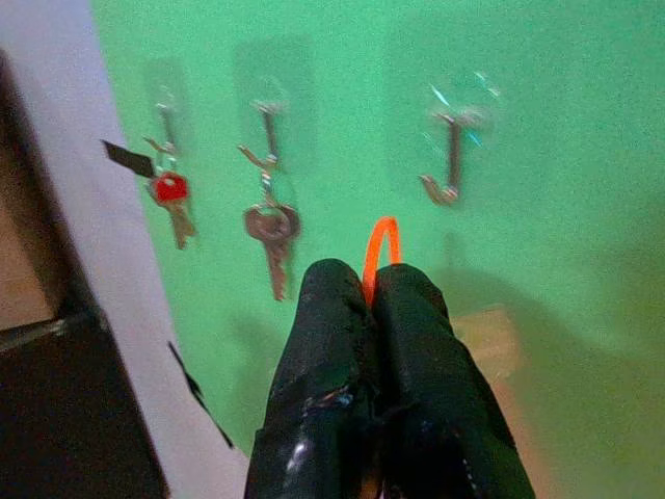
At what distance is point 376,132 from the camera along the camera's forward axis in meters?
0.133

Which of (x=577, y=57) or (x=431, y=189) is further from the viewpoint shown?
(x=431, y=189)

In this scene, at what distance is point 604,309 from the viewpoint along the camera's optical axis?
4.01 inches

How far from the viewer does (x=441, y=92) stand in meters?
0.113

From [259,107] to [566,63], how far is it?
4.57 inches

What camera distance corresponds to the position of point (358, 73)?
13.1 centimetres

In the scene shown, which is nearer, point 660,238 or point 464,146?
point 660,238

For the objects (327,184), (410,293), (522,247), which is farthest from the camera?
(327,184)

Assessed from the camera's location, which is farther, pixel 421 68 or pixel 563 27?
pixel 421 68

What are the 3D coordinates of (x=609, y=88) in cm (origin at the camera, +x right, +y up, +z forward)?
(5.8, 3.2, 8.7)

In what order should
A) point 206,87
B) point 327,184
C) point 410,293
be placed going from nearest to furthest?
point 410,293, point 327,184, point 206,87

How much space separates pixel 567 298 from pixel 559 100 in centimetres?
4.9

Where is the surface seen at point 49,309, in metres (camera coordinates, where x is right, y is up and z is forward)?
(-0.419, -0.096, 0.620)

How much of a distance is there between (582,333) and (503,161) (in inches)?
1.91

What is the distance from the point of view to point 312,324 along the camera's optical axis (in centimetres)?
7.0

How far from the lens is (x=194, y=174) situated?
238 mm

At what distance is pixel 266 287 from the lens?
22.1cm

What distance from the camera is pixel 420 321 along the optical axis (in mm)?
73

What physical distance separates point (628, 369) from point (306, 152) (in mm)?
121

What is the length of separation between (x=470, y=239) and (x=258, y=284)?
5.27 inches

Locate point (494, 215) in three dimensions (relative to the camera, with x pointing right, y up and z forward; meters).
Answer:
(0.044, 0.008, 0.114)

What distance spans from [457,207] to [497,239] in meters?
0.014

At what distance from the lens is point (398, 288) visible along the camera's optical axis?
86 millimetres
